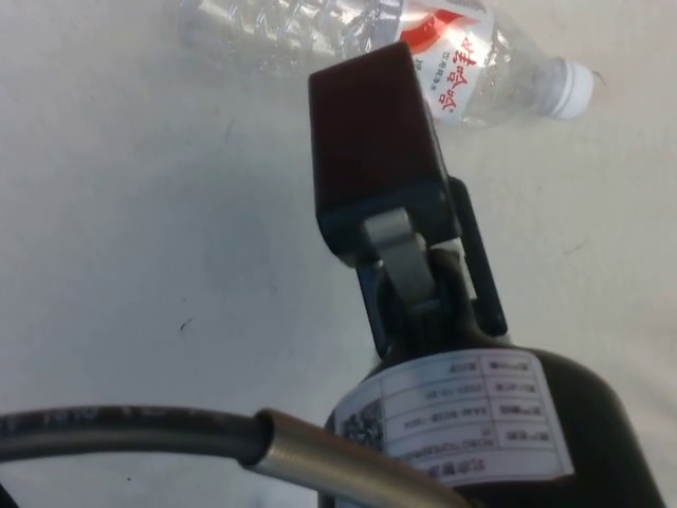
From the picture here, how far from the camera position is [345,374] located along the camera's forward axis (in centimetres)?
54.9

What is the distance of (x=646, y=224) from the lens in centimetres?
46.5

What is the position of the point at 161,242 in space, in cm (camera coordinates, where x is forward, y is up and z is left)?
(45.8, 1.6, 12.7)

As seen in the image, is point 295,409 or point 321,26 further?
point 295,409

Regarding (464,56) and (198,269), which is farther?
(198,269)

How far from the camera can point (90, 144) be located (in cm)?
41.0

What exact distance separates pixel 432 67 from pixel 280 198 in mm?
151

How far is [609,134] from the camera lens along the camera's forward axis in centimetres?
42.1

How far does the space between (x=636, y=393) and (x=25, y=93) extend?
1.743ft

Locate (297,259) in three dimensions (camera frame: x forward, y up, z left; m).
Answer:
(0.472, 0.004, 0.031)

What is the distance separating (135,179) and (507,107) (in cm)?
24.0

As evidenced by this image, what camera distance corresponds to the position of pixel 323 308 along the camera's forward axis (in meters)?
0.503

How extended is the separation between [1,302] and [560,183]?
414 millimetres

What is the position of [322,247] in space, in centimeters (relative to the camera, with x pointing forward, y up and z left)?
(46.6, 1.3, 1.3)

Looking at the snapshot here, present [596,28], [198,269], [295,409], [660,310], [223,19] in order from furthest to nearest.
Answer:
[295,409]
[660,310]
[198,269]
[596,28]
[223,19]

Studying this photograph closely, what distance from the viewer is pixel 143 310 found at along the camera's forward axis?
0.496m

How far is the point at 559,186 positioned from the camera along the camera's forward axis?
0.444 m

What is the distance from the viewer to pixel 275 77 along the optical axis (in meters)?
0.388

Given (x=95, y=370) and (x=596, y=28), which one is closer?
(x=596, y=28)

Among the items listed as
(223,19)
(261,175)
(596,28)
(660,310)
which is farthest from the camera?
(660,310)

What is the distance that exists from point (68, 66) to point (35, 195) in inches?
3.81

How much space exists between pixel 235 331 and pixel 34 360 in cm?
16.5

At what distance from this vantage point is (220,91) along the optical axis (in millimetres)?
392
